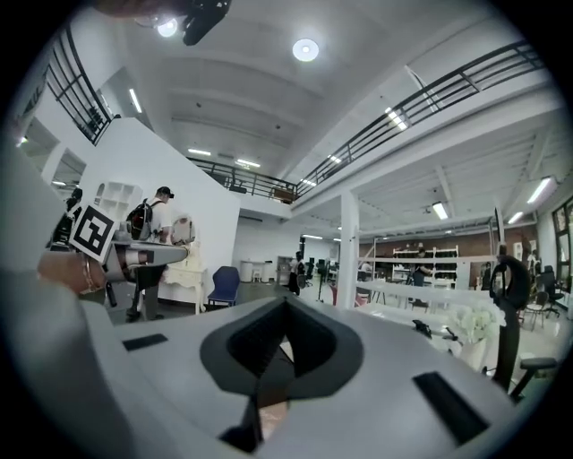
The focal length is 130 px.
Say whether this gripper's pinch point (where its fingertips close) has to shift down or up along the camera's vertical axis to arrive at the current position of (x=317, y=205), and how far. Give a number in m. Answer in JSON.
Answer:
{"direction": "up", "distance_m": 0.663}

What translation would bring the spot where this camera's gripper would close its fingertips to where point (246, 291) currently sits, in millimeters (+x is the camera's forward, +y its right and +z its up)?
(3430, -1204, -1686)

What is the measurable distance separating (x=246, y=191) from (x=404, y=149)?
423.0 centimetres

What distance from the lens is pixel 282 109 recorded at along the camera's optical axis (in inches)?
160.18

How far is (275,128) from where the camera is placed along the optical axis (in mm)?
4970

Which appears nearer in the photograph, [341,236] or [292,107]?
[341,236]

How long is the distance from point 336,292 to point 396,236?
1606mm

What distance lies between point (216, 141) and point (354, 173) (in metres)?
6.60

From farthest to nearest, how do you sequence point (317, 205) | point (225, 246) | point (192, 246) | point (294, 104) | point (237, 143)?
point (237, 143)
point (294, 104)
point (317, 205)
point (225, 246)
point (192, 246)

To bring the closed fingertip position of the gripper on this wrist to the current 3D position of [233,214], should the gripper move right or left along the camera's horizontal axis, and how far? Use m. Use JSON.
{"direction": "left", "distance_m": 1.040}

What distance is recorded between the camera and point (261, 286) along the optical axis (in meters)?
4.42

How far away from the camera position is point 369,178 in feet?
6.26

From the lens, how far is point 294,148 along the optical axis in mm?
5600

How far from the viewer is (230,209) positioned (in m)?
2.38

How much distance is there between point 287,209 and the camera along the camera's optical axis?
4.58 metres

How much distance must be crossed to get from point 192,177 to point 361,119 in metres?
5.96

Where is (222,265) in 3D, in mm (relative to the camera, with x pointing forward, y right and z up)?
(2189, -1176, -622)

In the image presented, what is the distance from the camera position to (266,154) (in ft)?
21.34

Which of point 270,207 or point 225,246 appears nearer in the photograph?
point 225,246

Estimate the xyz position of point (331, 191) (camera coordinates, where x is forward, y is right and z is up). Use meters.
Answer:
(2.762, 0.907, 0.837)

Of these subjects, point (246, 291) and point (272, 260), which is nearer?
point (246, 291)

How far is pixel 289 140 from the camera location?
5.59 meters

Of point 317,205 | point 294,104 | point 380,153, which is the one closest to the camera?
point 380,153

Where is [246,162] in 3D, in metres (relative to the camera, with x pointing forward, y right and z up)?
(6.920, -2.398, 3.799)

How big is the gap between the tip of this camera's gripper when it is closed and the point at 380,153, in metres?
2.38

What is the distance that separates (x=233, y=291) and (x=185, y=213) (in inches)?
61.40

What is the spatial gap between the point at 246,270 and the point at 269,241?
1539mm
